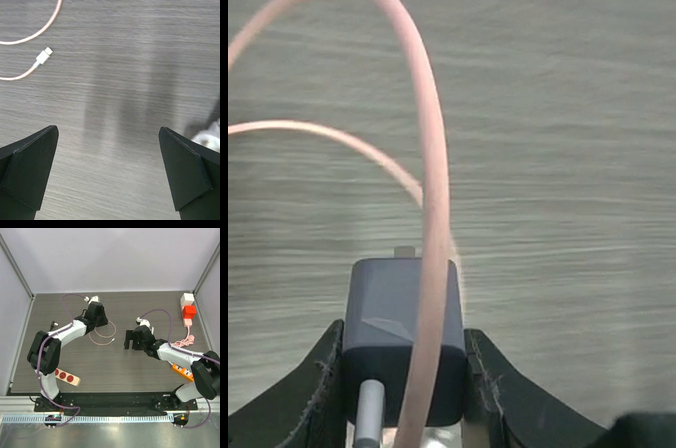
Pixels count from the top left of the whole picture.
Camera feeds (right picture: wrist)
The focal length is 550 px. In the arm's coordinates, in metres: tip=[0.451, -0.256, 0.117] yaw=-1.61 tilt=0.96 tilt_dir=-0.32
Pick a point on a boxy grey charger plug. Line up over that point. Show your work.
Boxy grey charger plug: at (404, 328)
Where the gripper would land: (410, 341)
Offset right in the image ≈ -0.010 m
Offset up in the image ≈ 0.005 m
Image right, in the arm's axes = (cos(yaw), sin(yaw)) = (cos(-1.61), sin(-1.61)) = (-0.039, -0.999)
Image up, in the arm's axes = (-sin(yaw), cos(yaw)) = (0.999, -0.039)
Move = offset right × image right + offset up × image up = -0.010 × (-0.039, -0.999) + 0.005 × (0.999, -0.039) = (0.005, 0.010) m
New position = tip + move = (0.451, -0.256) + (0.005, 0.010) = (0.456, -0.246) m
Length of the move = √(0.005² + 0.010²) = 0.011 m
Lined up already (within 0.02 m)? 0.011 < 0.02, so yes
